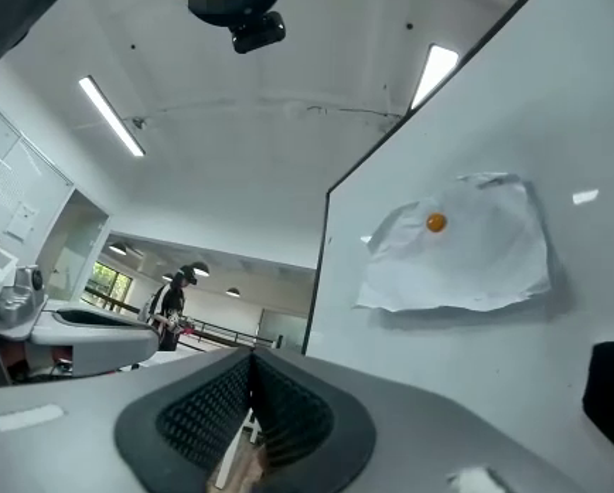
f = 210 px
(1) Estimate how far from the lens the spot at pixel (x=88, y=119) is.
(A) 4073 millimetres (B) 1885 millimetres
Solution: (B) 1885 millimetres
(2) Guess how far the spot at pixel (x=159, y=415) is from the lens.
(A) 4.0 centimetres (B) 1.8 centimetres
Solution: (A) 4.0 centimetres
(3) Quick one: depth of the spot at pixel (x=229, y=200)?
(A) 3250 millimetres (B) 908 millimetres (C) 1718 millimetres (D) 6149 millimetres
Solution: (A) 3250 millimetres
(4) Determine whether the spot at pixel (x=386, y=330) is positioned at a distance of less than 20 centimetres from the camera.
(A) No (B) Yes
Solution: (A) No
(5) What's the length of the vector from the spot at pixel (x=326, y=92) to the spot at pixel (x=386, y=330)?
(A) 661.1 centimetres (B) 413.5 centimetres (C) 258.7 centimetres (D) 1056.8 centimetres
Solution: (C) 258.7 centimetres
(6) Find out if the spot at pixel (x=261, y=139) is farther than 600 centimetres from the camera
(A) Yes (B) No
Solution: (B) No
